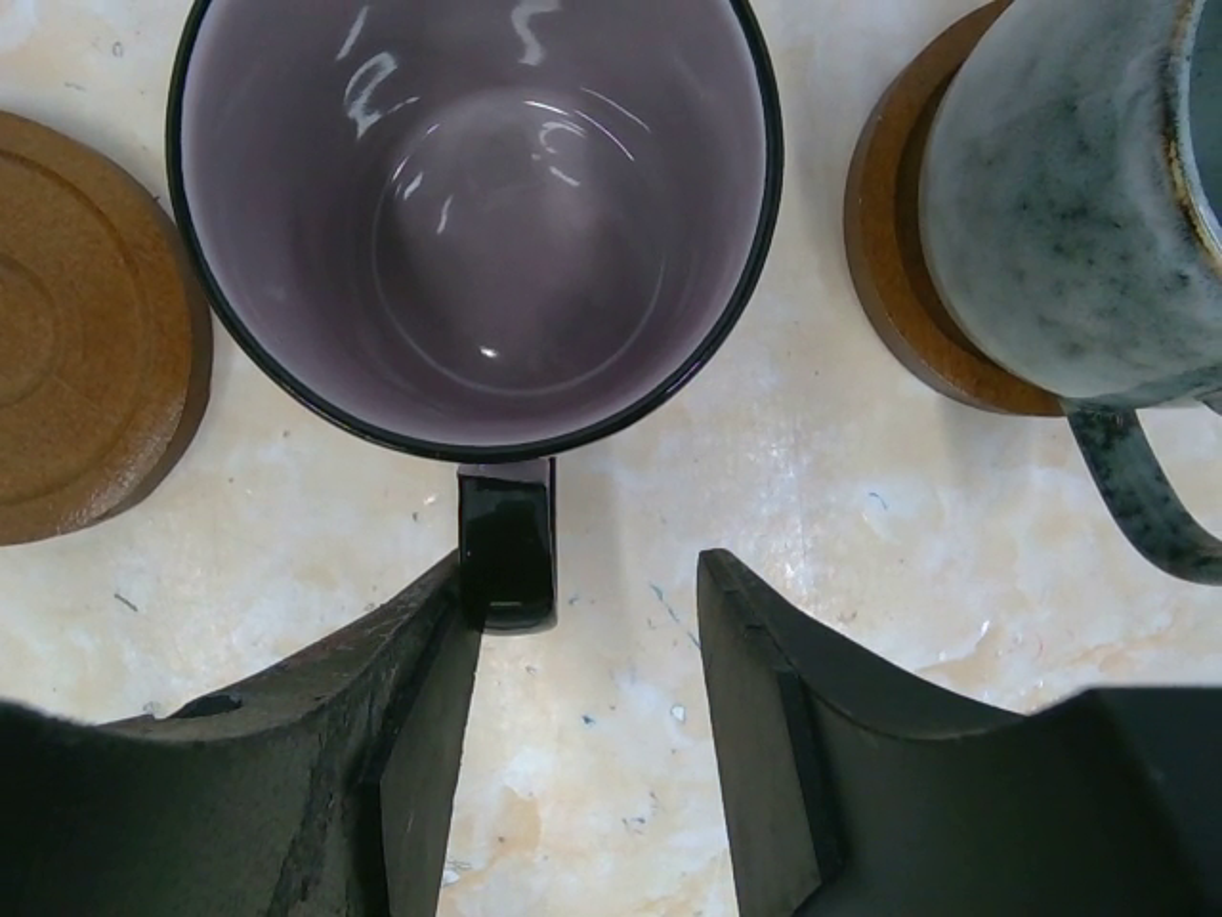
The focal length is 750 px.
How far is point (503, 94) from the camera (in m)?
0.178
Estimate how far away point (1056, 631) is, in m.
0.216
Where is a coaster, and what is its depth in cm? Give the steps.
Position in the image: (104, 306)
Edge pixels: (105, 159), (105, 516)
Apparent span = 516 - 159 = 357 px
Physical span ~ 9.0 cm
Distance from the camera = focal length * physical span / apparent span = 750 * 9.0 / 357 = 18.9 cm
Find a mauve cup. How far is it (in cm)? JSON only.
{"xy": [478, 220], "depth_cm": 19.0}
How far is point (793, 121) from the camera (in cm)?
19.8
